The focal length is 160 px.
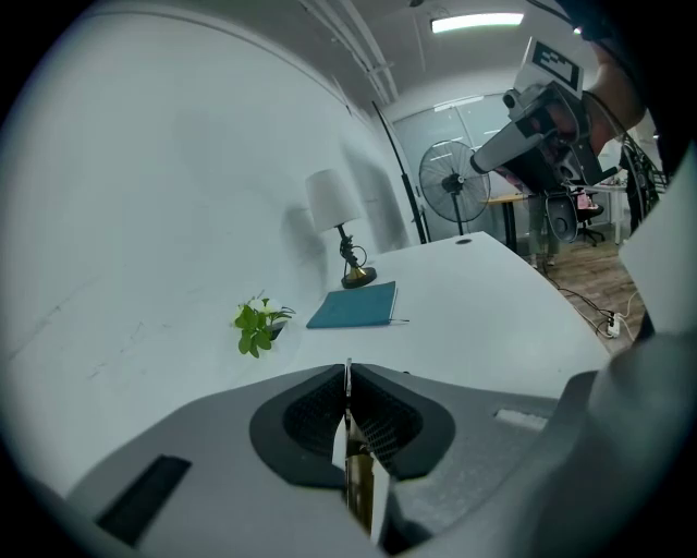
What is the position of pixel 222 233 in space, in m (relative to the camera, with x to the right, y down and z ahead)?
(-0.286, -0.105, 0.311)

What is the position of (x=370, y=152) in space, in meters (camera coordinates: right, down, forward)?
(0.234, -1.390, 1.512)

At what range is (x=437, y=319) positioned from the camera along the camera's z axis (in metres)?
0.28

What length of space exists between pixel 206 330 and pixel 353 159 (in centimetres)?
129.3

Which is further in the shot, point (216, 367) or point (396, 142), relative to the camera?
point (396, 142)

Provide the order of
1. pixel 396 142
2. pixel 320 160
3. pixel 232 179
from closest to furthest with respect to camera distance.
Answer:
pixel 232 179
pixel 320 160
pixel 396 142

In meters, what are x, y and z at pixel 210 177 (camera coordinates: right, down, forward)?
(-0.329, -0.245, 0.283)

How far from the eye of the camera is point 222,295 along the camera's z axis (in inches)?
11.68

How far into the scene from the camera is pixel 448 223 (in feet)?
7.89

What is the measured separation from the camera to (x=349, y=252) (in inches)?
21.48

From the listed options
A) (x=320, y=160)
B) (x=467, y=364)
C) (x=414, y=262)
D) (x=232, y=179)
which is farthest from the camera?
(x=320, y=160)

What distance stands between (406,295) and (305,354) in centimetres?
26.9

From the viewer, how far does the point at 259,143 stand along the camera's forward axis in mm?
404

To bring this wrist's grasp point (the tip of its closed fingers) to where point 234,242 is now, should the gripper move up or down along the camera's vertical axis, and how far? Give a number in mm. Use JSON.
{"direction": "up", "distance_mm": 141}

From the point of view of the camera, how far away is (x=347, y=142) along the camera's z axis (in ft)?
3.37

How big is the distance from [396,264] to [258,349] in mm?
546

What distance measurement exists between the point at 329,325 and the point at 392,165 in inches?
108.51

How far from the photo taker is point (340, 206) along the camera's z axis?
467 millimetres

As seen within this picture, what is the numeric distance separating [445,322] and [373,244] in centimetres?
84.5

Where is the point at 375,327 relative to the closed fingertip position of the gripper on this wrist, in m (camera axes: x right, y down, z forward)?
(0.044, 0.042, 0.211)

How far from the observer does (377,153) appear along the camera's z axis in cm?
176.0

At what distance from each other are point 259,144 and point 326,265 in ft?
1.59

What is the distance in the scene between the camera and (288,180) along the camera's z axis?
1.642 feet

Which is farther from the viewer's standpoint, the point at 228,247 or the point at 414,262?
the point at 414,262

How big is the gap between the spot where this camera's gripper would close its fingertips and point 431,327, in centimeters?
20.7

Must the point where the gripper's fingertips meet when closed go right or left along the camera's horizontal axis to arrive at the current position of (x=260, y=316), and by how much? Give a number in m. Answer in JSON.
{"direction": "left", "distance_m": 0.157}
